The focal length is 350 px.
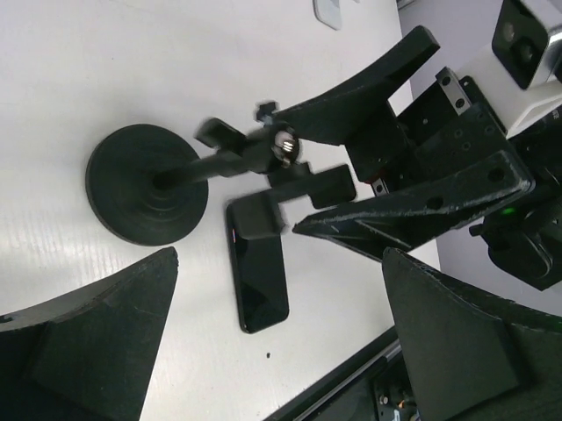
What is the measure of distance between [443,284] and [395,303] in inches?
1.42

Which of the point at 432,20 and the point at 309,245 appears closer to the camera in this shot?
the point at 309,245

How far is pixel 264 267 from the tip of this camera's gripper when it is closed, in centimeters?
25.2

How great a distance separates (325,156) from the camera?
20.37 inches

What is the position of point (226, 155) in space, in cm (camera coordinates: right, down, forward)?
(-3.5, -3.7, 21.1)

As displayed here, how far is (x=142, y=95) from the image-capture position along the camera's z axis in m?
0.322

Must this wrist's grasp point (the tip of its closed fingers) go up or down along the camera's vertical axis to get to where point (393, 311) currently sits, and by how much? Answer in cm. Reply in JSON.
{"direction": "down", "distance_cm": 2.1}

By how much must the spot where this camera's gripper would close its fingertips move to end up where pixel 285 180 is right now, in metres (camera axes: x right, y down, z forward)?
(0.003, -0.037, 0.043)

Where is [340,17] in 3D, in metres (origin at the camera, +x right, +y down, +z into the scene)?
(0.098, -0.340, 0.586)

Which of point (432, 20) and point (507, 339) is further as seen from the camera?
point (432, 20)

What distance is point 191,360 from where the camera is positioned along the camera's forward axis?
32.9cm

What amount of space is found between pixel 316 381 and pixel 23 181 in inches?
15.40

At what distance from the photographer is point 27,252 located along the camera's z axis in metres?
0.246

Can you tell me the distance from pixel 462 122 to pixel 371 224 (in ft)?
0.270

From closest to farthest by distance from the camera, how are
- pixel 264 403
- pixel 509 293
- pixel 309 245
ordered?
1. pixel 264 403
2. pixel 309 245
3. pixel 509 293

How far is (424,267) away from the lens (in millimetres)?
115

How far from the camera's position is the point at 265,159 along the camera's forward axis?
7.67 inches

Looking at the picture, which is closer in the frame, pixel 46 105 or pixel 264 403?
pixel 46 105

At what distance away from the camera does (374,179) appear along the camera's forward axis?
0.864ft

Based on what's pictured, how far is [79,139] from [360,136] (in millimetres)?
227

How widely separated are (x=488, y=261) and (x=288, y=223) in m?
0.553

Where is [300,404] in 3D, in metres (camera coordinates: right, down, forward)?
(0.022, 0.234, 0.424)

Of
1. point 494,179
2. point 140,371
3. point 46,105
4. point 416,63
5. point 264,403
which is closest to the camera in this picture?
point 140,371

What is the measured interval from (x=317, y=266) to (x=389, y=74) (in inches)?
11.78

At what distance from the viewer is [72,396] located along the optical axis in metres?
0.076

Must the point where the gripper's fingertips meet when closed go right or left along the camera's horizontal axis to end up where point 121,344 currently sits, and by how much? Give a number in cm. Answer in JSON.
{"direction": "left", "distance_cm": 4.5}

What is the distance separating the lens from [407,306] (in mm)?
119
